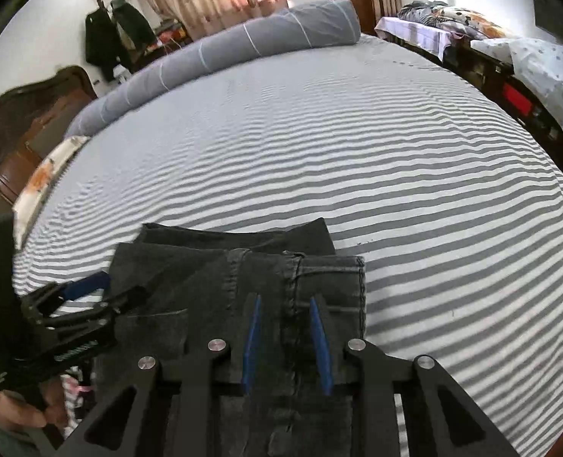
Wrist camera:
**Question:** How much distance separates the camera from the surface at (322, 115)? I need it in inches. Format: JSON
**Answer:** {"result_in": 13.0}

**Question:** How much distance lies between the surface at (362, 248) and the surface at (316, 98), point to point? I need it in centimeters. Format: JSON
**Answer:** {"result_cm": 31.1}

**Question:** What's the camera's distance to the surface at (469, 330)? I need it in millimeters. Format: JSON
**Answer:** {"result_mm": 125}

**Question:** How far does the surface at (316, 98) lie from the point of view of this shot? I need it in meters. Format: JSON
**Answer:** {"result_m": 0.373}

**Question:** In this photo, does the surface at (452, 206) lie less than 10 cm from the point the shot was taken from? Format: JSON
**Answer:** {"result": false}

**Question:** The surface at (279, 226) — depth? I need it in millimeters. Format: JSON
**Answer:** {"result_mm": 219}

